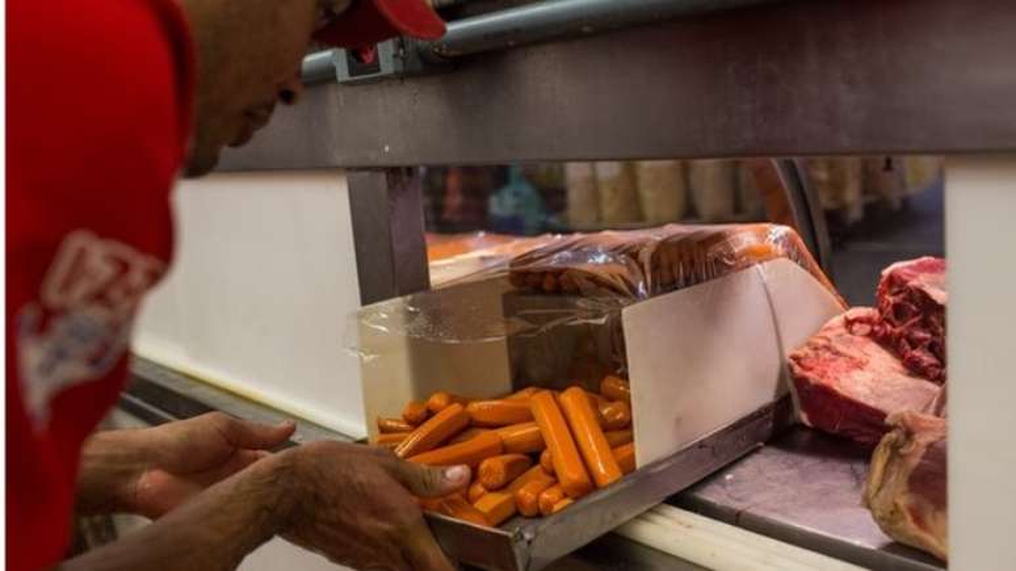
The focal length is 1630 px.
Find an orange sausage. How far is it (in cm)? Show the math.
Pixel: (561, 445)
Edge pixels: (540, 391), (580, 496)
Apparent size = sqrt((580 - 540)**2 + (496 - 391)**2) = 112 px
Physical size ~ 11.9 cm
Distance = focal length * physical size / apparent size = 1630 * 11.9 / 112 = 173.2 cm
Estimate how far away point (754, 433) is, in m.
1.867
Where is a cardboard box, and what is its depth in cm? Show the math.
Pixel: (658, 343)
Edge pixels: (362, 351), (839, 311)
Apparent size = sqrt((839 - 362)**2 + (351 - 311)**2) = 479 px
Physical size ~ 54.2 cm
Distance = focal length * physical size / apparent size = 1630 * 54.2 / 479 = 184.4 cm
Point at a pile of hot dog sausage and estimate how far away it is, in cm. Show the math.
Pixel: (519, 446)
Edge pixels: (377, 444), (632, 441)
Apparent size = sqrt((632 - 377)**2 + (444 - 441)**2) = 255 px
Physical size ~ 27.4 cm
Distance = focal length * physical size / apparent size = 1630 * 27.4 / 255 = 175.1 cm
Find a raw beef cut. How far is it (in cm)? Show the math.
Pixel: (853, 380)
Edge pixels: (798, 348), (923, 410)
Apparent size = sqrt((923 - 798)**2 + (410 - 348)**2) = 140 px
Physical size ~ 15.9 cm
Distance = focal length * physical size / apparent size = 1630 * 15.9 / 140 = 185.1 cm
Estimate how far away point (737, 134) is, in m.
1.524
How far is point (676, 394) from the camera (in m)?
1.747
